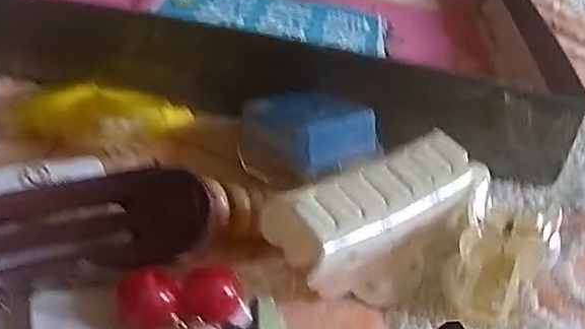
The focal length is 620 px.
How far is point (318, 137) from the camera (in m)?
0.19
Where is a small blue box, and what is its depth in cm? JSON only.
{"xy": [312, 135], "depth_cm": 19.3}
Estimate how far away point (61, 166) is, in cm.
20.4
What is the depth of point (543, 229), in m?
0.18
